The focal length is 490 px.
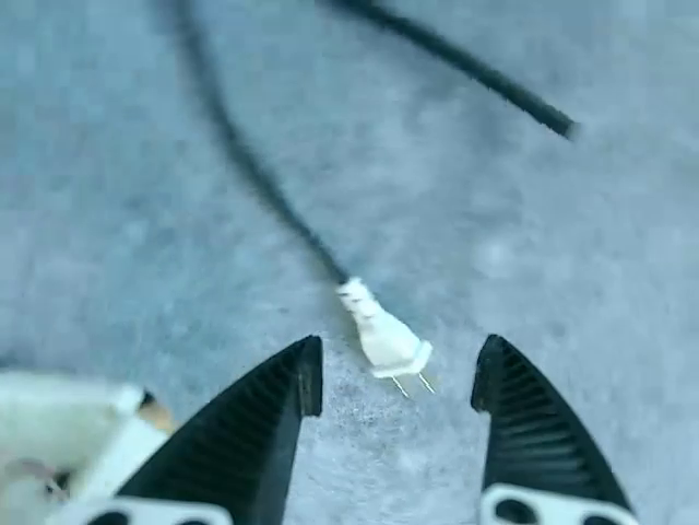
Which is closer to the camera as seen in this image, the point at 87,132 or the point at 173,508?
the point at 173,508

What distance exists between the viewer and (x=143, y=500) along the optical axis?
0.08 meters

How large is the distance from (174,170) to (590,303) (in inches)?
6.05

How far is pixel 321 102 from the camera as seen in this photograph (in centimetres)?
15.4

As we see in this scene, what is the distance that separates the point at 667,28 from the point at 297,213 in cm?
12.9

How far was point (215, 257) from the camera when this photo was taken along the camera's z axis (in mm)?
171

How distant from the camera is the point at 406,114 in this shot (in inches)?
6.15

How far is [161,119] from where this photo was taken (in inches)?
6.05

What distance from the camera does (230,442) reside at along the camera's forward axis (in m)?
0.09

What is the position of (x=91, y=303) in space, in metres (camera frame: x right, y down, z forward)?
(-0.096, 0.014, 0.175)

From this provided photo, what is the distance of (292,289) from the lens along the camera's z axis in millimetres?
177

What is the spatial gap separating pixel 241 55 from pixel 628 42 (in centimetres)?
11.8

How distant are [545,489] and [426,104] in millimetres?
115

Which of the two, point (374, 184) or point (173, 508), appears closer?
point (173, 508)

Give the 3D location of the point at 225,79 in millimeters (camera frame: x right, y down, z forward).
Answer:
(-42, -56, 150)

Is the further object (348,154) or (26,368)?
(26,368)

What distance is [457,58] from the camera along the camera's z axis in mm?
151

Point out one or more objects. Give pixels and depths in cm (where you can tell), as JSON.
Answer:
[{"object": "black cord", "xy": [252, 164]}, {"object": "white two-prong plug", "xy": [384, 340], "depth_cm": 18.3}]
